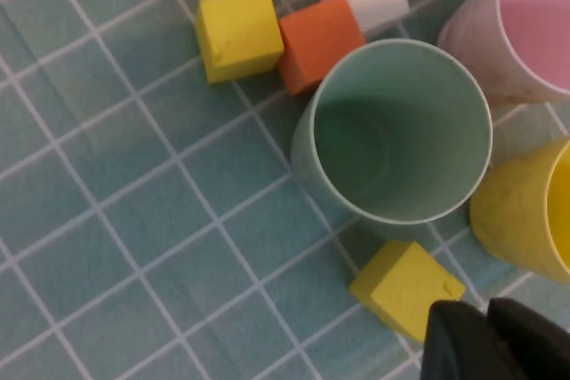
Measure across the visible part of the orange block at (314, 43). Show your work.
Actual size ≈ 4.0 cm
Endpoints: (280, 59), (357, 25)
Apparent size = √((357 − 280)² + (59 − 25)²) = 84 px
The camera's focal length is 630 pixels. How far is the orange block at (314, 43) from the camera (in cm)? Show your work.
Depth = focal length × actual size / apparent size = 630 × 4.0 / 84 = 30.0 cm
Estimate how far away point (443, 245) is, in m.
0.343
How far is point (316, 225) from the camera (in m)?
0.334
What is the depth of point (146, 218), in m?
0.323
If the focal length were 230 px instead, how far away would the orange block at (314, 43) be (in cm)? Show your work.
Depth = focal length × actual size / apparent size = 230 × 4.0 / 84 = 11.0 cm
